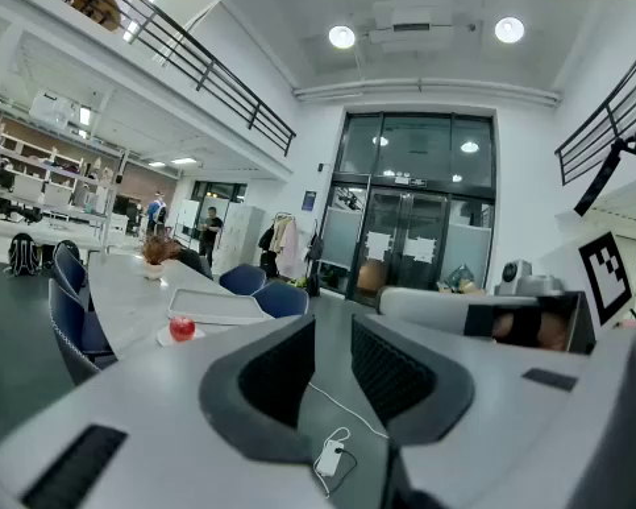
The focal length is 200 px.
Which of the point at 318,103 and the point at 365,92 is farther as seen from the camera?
the point at 318,103

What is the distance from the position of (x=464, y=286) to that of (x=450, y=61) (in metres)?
4.698

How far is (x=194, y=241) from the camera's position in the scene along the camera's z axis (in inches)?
220.04

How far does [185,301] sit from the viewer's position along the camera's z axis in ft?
2.623

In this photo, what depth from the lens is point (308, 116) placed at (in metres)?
4.367

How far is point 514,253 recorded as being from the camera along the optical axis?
8.296 feet

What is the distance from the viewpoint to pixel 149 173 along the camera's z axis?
16.630ft

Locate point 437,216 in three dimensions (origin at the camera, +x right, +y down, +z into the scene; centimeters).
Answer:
(228.6, -66.2, 335.7)

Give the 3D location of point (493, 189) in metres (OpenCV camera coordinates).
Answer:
(3.354, -1.132, 2.856)

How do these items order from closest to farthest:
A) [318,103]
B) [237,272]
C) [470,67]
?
[237,272], [470,67], [318,103]

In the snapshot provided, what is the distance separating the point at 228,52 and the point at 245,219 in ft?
11.587

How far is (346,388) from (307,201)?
3.582m

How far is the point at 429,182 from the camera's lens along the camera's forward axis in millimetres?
3381

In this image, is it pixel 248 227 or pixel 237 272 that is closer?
pixel 237 272

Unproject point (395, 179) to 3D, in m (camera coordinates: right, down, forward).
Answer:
(1.585, -1.491, 3.660)

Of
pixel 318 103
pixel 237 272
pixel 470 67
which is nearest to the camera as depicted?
pixel 237 272

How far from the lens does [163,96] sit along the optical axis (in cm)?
178.1

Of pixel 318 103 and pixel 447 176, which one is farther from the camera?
pixel 318 103

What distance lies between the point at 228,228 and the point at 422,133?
507.9 cm

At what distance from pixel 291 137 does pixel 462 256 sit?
4728 millimetres

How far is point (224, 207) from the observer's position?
18.216 ft

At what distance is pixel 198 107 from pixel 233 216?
2.750m

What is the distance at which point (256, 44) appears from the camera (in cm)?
270.8
